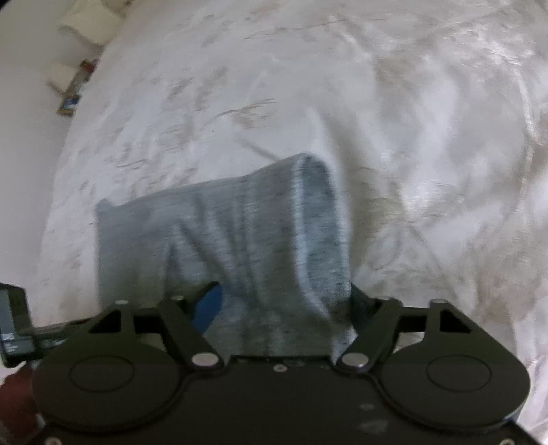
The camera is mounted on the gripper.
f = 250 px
[request] quick q: the bed cover at <411, 136> under 0.08 meters from the cam? Reply YES or NO.
[reply] NO
[request] Say the depth of the point at <112, 419>. Use m.
[reply] 0.033
[request] Along the viewing direction, how far away is the point at <410, 168> in m?
[reply] 0.151
[request] The point at <349, 192>: less than 0.12 meters from camera? Reply YES or NO.
[reply] NO
[request] Report the depth value at the point at <363, 164>. Use m.
[reply] 0.165
[request] Not the pixel distance, the real one: how far is the bed cover at <411, 136> from the point at <349, 192> in m?
[reply] 0.062
[request] Depth estimate for the point at <395, 222>, please. Use m.
[reply] 0.151
